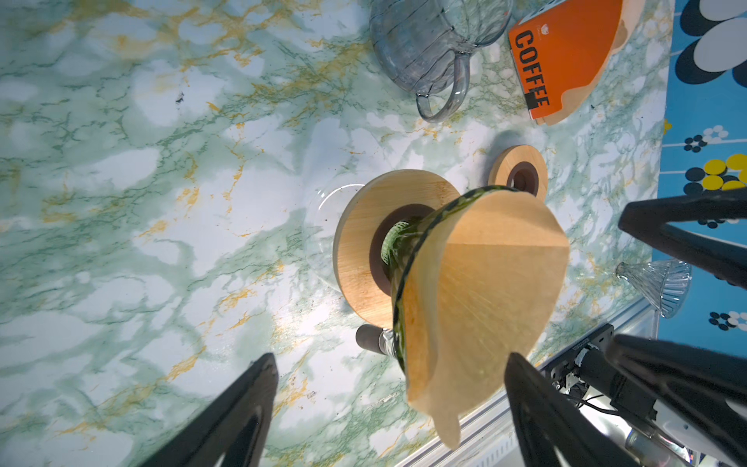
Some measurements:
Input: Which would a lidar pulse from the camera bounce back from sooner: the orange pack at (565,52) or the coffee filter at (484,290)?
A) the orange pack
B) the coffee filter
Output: B) the coffee filter
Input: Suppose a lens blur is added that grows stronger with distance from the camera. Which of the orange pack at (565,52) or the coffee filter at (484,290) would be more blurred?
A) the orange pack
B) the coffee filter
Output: A) the orange pack
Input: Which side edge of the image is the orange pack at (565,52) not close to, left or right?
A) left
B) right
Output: A) left
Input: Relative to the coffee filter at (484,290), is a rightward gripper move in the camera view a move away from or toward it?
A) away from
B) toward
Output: B) toward
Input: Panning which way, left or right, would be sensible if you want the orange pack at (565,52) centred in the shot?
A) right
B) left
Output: A) right
